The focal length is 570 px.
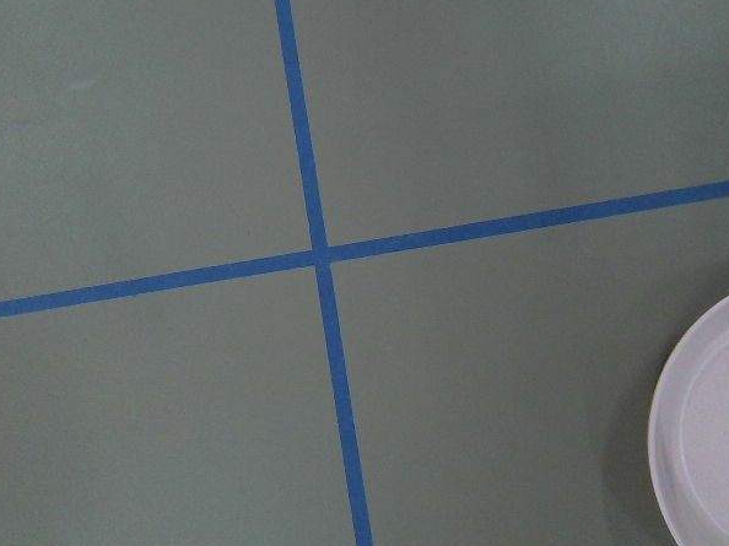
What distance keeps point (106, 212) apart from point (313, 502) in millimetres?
231

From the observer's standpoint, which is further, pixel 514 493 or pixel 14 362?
pixel 14 362

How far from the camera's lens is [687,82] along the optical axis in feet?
1.195

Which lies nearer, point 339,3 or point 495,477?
point 495,477

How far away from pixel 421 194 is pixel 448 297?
0.069 metres

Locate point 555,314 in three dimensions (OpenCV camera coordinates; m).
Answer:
(0.119, 0.026, 0.356)

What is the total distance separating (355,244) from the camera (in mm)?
367

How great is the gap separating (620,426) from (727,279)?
113 mm

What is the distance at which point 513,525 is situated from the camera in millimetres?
346

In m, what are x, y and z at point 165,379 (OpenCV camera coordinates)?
(-0.128, 0.068, 0.365)

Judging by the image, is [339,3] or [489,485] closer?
[489,485]

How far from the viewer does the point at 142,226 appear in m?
0.375

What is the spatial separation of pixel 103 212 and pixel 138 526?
7.99 inches

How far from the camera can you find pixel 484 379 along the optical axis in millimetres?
355

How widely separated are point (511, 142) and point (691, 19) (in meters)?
0.143

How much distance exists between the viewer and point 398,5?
0.379 metres

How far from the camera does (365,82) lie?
375 mm

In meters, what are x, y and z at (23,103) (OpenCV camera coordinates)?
(-0.233, -0.116, 0.387)

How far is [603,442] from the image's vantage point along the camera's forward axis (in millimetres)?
348

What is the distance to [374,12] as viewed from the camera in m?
0.379

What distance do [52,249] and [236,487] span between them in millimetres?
197
